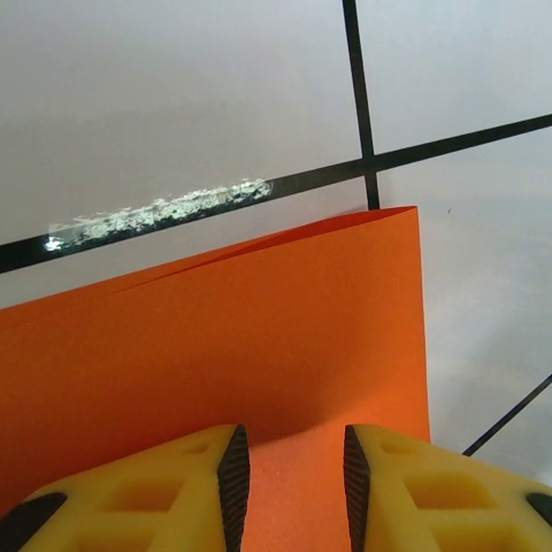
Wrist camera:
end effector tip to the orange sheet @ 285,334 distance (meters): 0.023
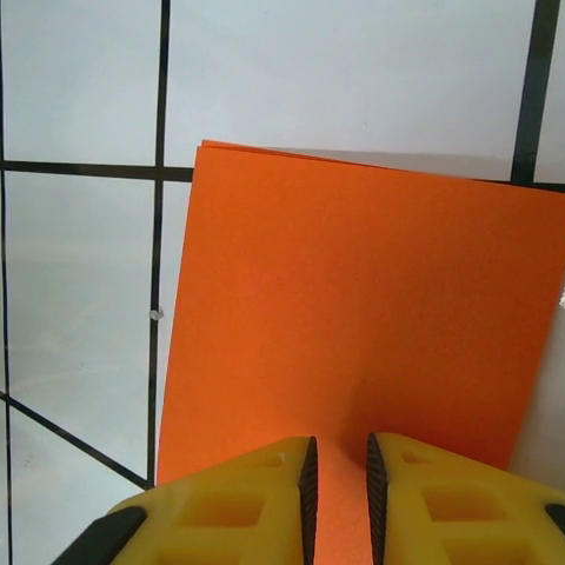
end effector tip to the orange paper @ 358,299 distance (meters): 0.033
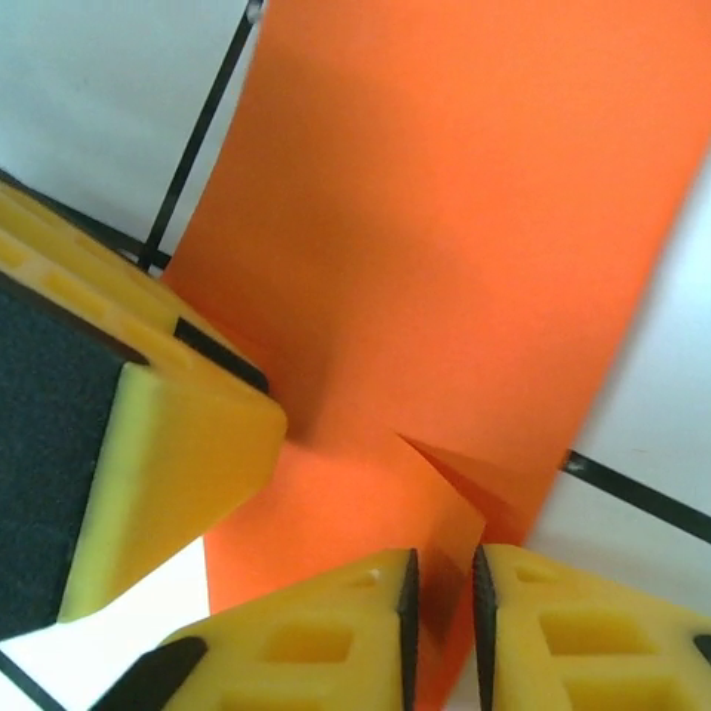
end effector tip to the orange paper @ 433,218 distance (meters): 0.064
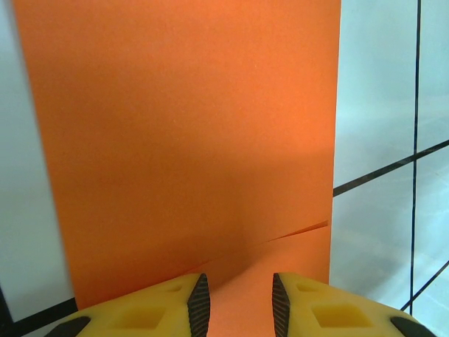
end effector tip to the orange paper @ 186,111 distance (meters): 0.057
